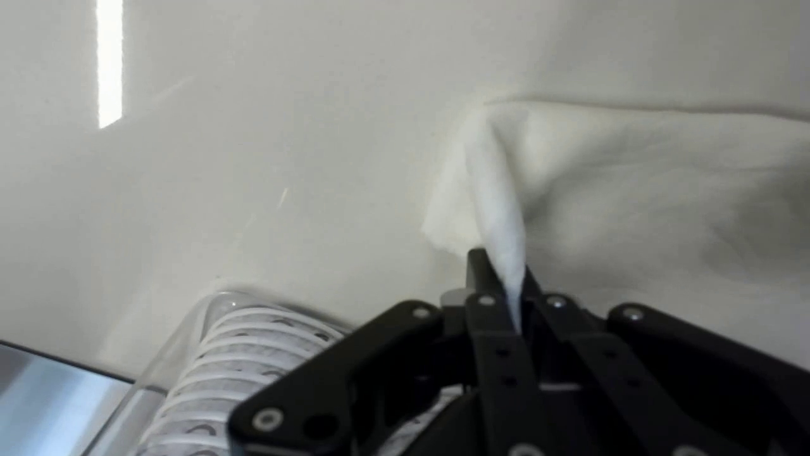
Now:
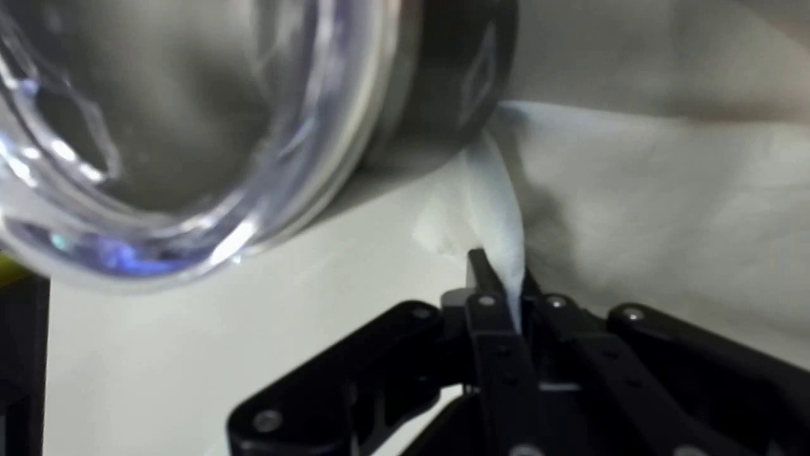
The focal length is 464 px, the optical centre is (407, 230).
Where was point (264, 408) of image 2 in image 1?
on the gripper
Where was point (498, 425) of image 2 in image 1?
on the gripper
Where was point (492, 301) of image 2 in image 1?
on the gripper
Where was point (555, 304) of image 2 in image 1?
on the gripper
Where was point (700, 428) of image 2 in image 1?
on the gripper
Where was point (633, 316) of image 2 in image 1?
on the gripper
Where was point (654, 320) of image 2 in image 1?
on the gripper
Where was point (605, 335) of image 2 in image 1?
on the gripper
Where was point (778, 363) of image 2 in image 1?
on the gripper
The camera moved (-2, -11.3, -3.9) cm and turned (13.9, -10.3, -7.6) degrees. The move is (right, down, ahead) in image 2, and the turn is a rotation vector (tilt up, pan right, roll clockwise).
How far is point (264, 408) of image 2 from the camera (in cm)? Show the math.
In image 1: it moves with the camera, so can't triangulate
Estimated depth ≈ 8.7 cm
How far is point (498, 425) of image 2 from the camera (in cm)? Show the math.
In image 1: it moves with the camera, so can't triangulate
Estimated depth ≈ 7.4 cm
